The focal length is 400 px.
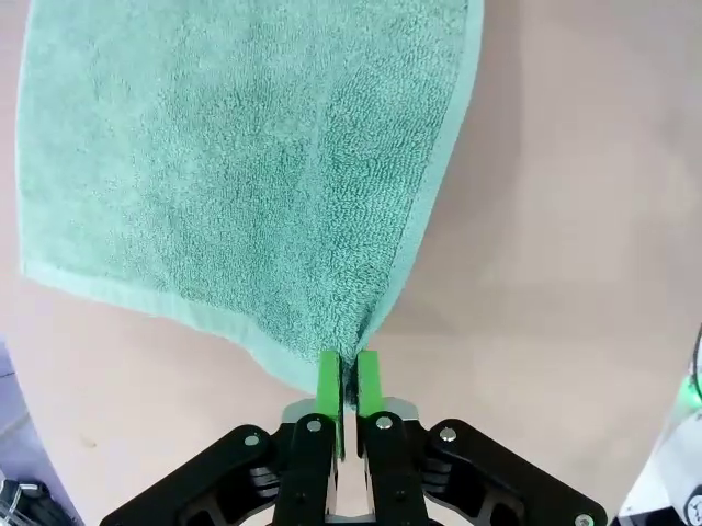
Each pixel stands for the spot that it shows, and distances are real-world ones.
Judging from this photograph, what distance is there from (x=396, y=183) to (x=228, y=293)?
123mm

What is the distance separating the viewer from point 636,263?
18.9 cm

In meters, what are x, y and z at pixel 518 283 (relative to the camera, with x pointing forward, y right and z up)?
(0.205, 0.092, -0.007)

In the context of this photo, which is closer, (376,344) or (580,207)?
(580,207)

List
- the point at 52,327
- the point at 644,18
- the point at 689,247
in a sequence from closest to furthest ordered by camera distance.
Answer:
1. the point at 644,18
2. the point at 689,247
3. the point at 52,327

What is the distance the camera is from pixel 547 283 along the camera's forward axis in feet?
0.66

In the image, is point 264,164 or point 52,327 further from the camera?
point 52,327

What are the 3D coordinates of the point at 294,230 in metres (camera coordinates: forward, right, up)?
(0.211, -0.029, 0.021)

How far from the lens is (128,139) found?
0.21 meters

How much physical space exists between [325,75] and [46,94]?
218 millimetres

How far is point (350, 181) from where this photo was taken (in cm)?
17.9

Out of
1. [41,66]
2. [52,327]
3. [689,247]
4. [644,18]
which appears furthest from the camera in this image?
[52,327]

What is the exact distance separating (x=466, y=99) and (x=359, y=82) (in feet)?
0.17

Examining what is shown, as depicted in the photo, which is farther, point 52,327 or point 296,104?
point 52,327

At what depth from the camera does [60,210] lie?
0.782 ft

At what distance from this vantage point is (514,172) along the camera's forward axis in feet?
0.62

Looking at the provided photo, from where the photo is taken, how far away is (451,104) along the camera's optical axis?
6.74 inches

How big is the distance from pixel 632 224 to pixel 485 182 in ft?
0.30

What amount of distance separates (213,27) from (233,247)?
130 mm

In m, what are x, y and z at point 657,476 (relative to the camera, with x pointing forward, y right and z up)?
(0.353, 0.401, -0.269)

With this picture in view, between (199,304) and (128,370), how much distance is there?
0.322ft

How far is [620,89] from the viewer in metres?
0.17

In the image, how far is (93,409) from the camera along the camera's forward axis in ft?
0.96
